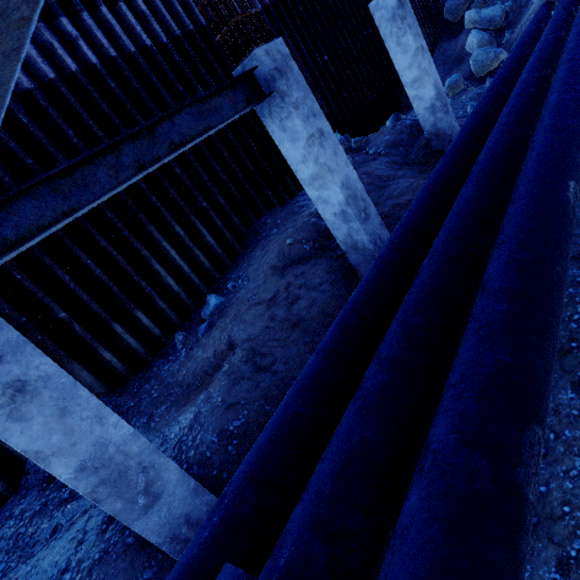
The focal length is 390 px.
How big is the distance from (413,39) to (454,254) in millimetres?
7101

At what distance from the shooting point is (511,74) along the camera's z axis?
9402 mm

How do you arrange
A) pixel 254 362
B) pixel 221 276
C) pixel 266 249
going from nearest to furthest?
pixel 254 362
pixel 266 249
pixel 221 276

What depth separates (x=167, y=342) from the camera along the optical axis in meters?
8.59

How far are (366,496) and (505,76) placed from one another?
411 inches

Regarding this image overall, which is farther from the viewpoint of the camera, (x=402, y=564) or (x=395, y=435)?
(x=395, y=435)

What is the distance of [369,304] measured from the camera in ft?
14.0

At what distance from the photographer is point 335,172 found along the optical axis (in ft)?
20.3

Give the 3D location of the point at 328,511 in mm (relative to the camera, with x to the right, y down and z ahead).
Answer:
(242, 1398, 2350)

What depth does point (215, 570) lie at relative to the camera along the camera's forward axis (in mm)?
2596

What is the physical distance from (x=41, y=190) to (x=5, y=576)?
522cm

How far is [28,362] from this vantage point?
3.21 meters

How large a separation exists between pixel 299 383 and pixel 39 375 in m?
2.11

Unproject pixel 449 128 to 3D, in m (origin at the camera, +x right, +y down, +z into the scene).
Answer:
(3.90, -3.89, 9.50)

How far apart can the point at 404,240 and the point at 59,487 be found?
20.8ft

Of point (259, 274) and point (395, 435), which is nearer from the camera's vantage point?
point (395, 435)

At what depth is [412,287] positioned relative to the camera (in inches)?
155

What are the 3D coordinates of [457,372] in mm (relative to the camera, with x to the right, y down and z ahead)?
(1196, 588, 2645)

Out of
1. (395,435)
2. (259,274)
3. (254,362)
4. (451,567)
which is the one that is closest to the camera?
(451,567)

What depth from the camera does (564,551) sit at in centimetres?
309

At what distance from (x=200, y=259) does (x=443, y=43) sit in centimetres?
1951

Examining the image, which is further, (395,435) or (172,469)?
(172,469)

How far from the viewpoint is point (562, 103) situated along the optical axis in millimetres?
5559
